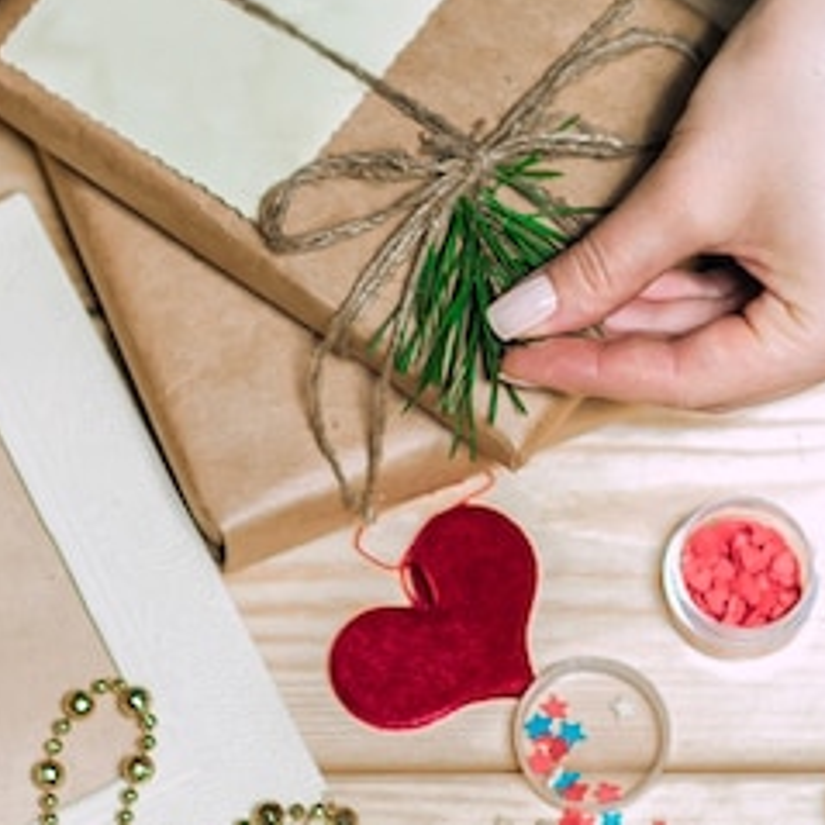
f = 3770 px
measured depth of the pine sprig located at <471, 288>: 44.7 in.
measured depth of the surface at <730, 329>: 43.9 in.
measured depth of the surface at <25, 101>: 45.5 in.
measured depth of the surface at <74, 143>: 45.6 in.
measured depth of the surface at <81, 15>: 45.8 in.
